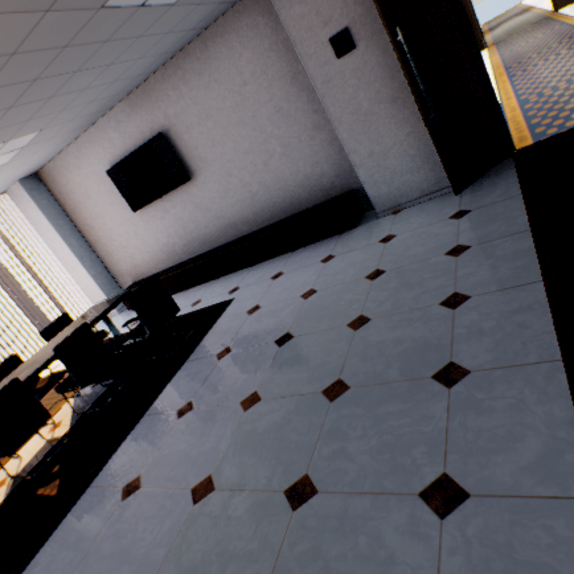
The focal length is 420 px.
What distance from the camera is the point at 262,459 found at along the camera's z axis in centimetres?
267

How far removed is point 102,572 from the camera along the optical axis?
2.53m

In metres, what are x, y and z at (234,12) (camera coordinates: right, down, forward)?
(-0.64, -3.30, 4.93)

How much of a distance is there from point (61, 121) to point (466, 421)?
18.4 ft

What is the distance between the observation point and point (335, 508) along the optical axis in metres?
2.12

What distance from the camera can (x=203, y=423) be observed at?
335 cm

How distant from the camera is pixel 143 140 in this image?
250 inches

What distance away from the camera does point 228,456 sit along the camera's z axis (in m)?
2.86

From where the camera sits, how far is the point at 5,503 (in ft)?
12.7

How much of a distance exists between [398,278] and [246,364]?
5.08 ft

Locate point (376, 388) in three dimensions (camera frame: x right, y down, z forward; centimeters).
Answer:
(55, 63, 271)

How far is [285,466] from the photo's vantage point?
2531mm

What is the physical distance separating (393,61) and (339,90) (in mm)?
625

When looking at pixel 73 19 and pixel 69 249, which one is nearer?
pixel 73 19

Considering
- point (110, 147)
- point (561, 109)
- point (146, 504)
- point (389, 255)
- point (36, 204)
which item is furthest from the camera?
point (36, 204)

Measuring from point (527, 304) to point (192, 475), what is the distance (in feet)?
7.91

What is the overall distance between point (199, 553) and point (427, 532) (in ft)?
4.03

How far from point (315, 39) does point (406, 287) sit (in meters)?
2.89

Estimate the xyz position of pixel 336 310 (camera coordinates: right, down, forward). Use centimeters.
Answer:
(43, 20, 384)

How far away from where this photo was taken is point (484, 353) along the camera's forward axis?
8.21ft

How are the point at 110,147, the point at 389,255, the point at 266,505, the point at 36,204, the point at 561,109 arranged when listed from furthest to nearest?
the point at 36,204
the point at 110,147
the point at 561,109
the point at 389,255
the point at 266,505

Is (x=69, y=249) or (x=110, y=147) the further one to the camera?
(x=69, y=249)

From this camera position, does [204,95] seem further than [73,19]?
Yes
